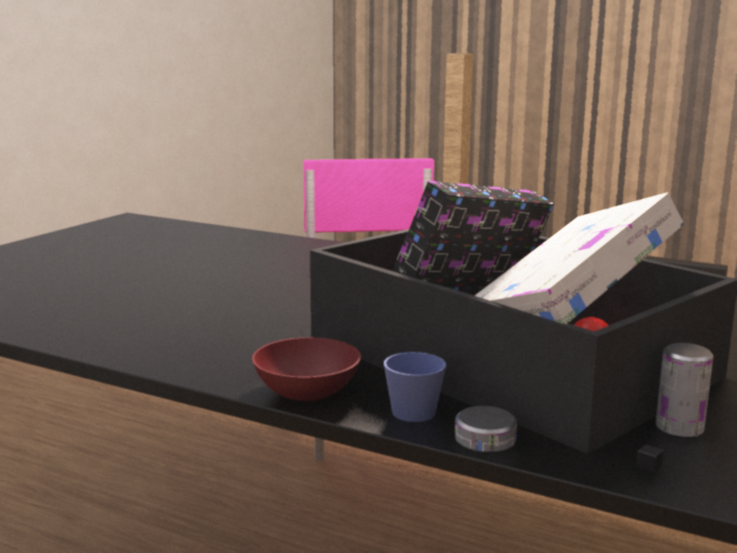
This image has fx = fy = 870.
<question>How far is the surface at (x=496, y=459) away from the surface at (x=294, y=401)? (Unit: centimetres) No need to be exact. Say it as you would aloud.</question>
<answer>Thirty-four centimetres</answer>
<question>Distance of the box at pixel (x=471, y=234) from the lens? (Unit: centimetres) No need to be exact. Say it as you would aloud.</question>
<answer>One hundred forty-eight centimetres</answer>
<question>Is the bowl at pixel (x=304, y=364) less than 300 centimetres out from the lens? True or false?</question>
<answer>True</answer>
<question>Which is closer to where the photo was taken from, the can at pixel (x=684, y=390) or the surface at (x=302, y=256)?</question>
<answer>The can at pixel (x=684, y=390)</answer>
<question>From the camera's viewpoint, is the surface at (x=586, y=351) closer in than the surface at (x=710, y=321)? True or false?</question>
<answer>True</answer>
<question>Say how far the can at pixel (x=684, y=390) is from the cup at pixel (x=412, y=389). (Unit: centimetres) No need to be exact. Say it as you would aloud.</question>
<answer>Thirty-eight centimetres</answer>
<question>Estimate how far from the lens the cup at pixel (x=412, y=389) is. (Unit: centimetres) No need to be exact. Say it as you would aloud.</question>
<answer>One hundred twenty-six centimetres</answer>
